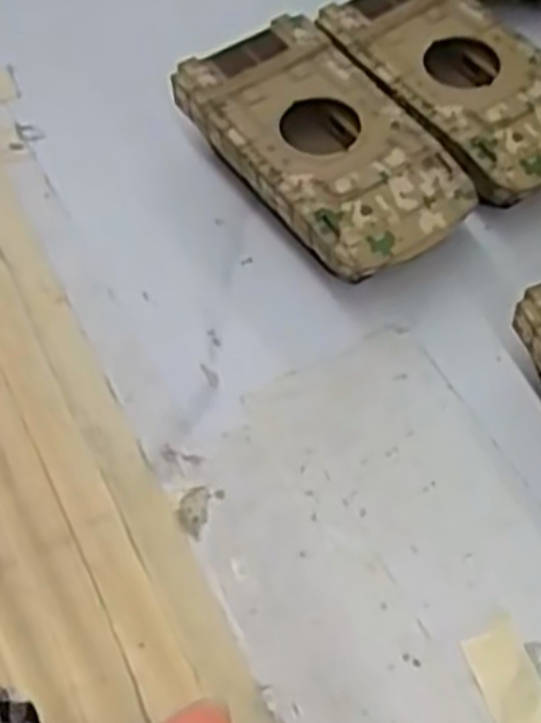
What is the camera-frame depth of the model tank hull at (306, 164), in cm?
30.8
